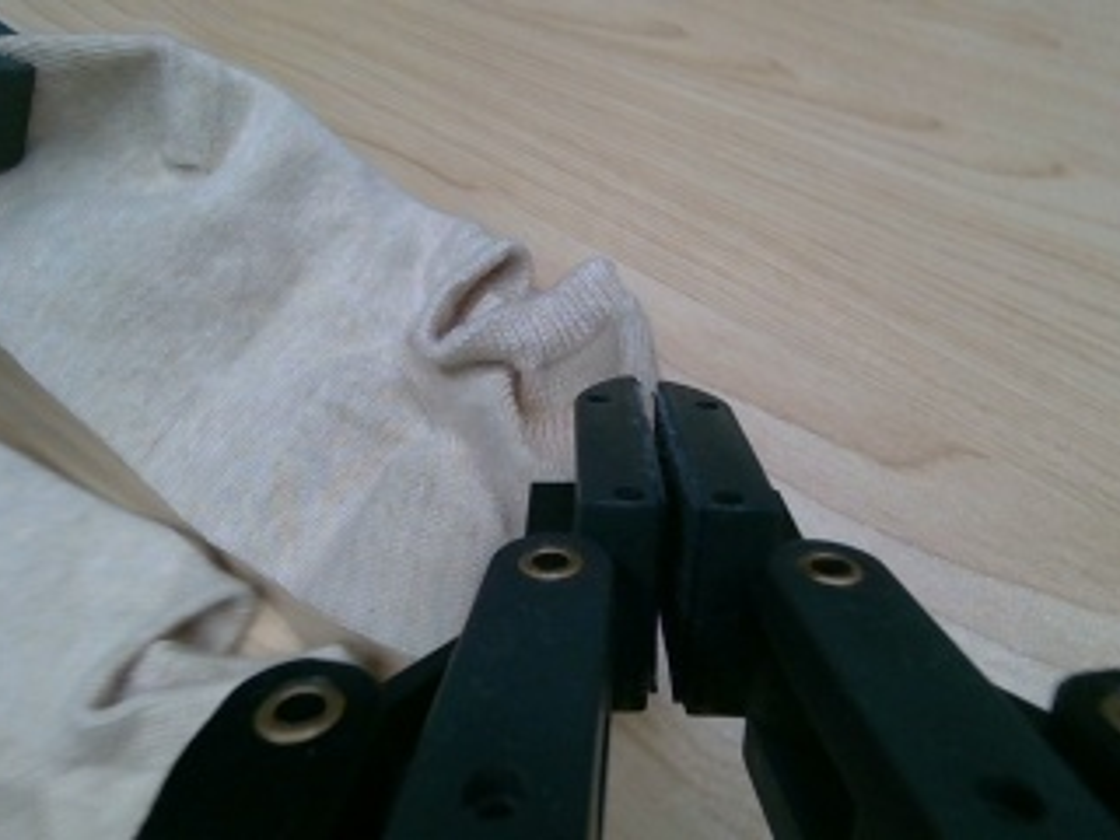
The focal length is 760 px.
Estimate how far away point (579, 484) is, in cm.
8.1
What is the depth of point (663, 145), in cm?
20.5
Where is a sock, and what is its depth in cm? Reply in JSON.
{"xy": [309, 348], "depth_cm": 14.6}
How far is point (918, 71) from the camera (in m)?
0.220
